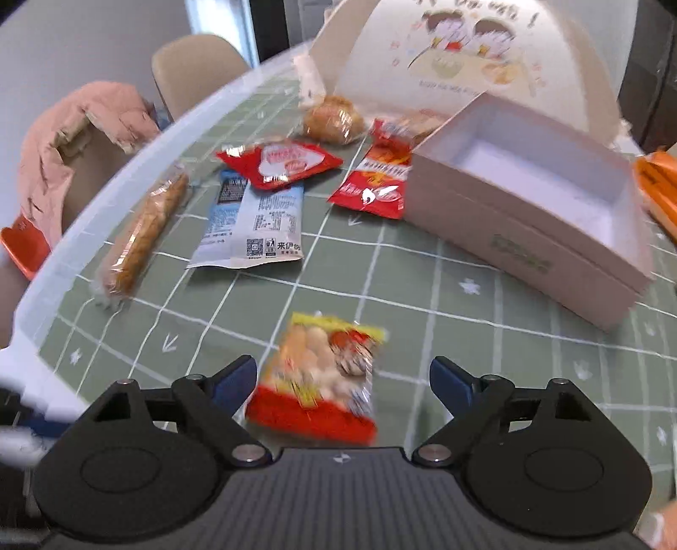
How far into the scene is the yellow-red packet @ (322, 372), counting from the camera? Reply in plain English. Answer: The distance from the camera to the yellow-red packet @ (322, 372) is 17.0 cm.
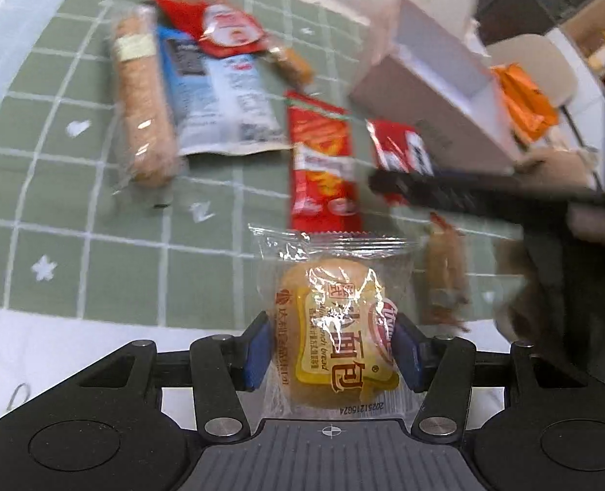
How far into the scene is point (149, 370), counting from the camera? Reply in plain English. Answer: The distance from the camera to point (149, 370) is 7.8 cm.
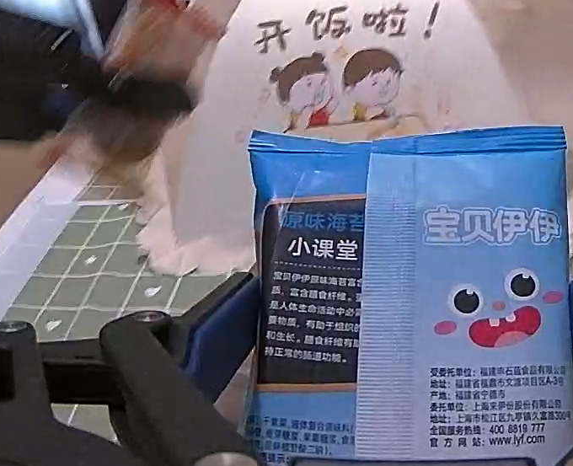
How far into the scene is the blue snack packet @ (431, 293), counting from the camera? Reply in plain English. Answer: The distance from the camera to the blue snack packet @ (431, 293) is 13.3 cm.
